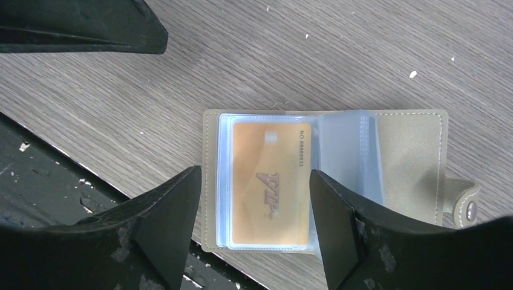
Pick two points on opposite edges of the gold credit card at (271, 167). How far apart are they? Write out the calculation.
Actual size ≈ 8.5 cm
Endpoints: (271, 122), (271, 244)
Apparent size = 244 − 122 = 122 px
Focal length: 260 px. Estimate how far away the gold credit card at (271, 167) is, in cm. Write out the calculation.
Distance from the camera = focal length × actual size ÷ apparent size = 260 × 8.5 ÷ 122 = 18.1 cm
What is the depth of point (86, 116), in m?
0.20
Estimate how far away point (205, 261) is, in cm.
19.7
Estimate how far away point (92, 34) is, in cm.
11.4
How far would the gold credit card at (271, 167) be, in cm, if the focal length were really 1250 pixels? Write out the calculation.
Distance from the camera = focal length × actual size ÷ apparent size = 1250 × 8.5 ÷ 122 = 87.1 cm
